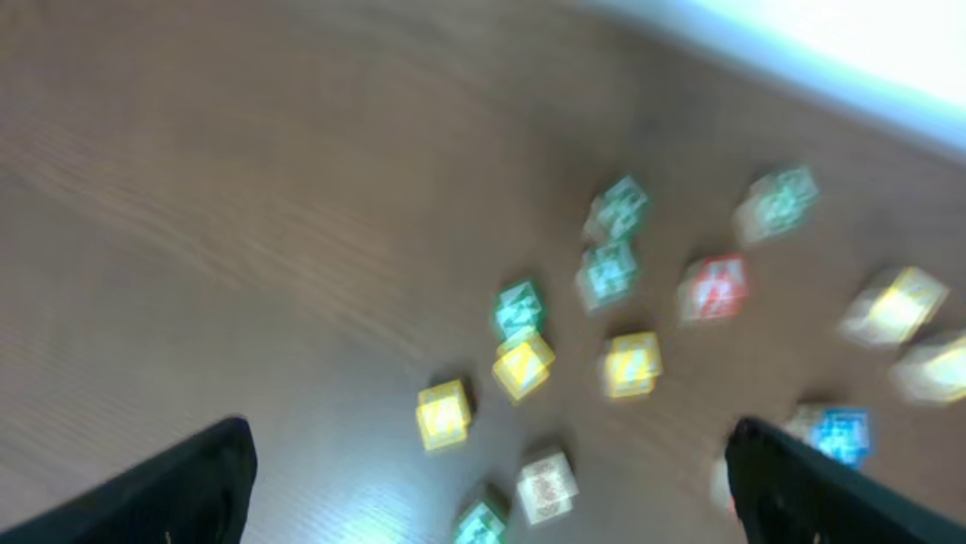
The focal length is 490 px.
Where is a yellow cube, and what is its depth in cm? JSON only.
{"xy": [631, 361], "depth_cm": 33.3}
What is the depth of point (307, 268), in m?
0.379
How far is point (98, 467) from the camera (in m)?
0.361
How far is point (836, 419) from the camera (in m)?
0.324
